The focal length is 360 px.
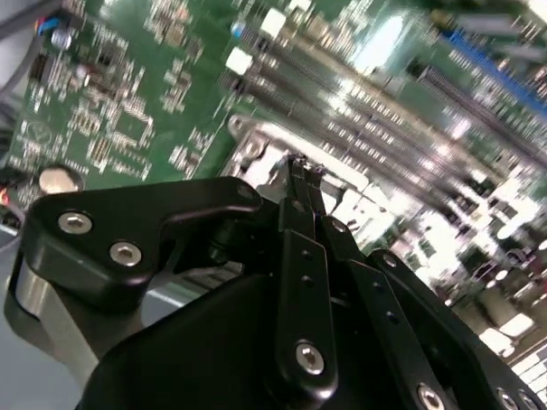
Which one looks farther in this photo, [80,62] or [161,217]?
[80,62]

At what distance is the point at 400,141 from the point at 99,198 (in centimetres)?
14.8

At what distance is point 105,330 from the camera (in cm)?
6.8

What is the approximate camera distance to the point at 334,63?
164mm

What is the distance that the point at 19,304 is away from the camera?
0.255 feet

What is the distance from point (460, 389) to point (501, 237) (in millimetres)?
160

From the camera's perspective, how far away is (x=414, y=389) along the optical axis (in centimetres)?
6.6

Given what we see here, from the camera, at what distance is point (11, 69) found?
179mm

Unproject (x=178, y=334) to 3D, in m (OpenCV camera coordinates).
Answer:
(-0.018, 0.024, 0.066)

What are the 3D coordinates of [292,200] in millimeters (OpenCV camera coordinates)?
(7, -2, 127)

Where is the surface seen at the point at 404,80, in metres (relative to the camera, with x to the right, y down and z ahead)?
(0.062, -0.059, 0.169)

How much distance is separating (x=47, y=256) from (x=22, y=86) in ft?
0.529

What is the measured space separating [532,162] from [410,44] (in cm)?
8.7

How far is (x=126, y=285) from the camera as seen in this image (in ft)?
0.222

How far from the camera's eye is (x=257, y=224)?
11.2 centimetres

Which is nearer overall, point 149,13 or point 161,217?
point 161,217

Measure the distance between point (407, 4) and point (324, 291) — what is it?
0.136 m

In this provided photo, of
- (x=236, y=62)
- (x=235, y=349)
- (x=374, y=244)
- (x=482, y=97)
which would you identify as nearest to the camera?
(x=235, y=349)

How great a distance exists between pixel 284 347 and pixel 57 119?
0.566 ft

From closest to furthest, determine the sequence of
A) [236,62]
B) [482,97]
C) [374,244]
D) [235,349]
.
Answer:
[235,349]
[236,62]
[482,97]
[374,244]

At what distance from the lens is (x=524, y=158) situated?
18.1 centimetres

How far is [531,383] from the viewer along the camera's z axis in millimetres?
205

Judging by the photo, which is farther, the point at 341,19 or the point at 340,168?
the point at 340,168
